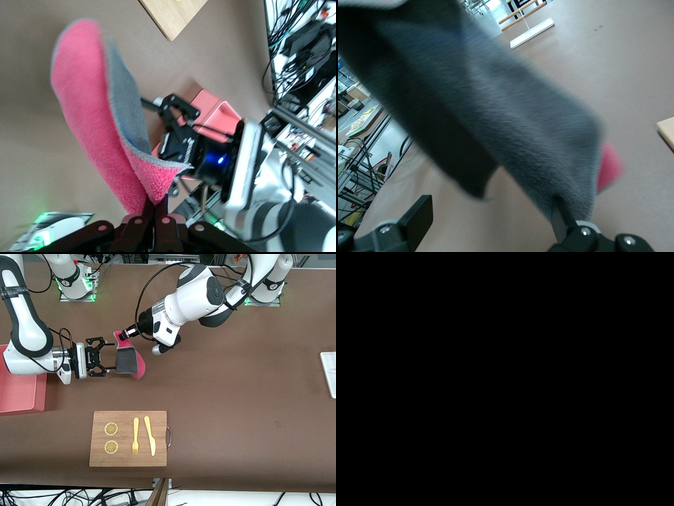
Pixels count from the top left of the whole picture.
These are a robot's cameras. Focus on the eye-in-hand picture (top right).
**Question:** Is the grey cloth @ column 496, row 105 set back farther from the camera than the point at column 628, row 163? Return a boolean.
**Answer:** False

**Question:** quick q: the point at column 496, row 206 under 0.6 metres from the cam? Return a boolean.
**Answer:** True

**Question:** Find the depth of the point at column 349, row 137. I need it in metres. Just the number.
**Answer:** 1.592

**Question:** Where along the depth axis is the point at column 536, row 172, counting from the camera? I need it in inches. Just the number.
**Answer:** 5.7

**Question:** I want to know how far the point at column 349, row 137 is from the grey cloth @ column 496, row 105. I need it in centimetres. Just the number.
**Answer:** 190.8

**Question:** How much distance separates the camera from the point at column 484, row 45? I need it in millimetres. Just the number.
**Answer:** 152

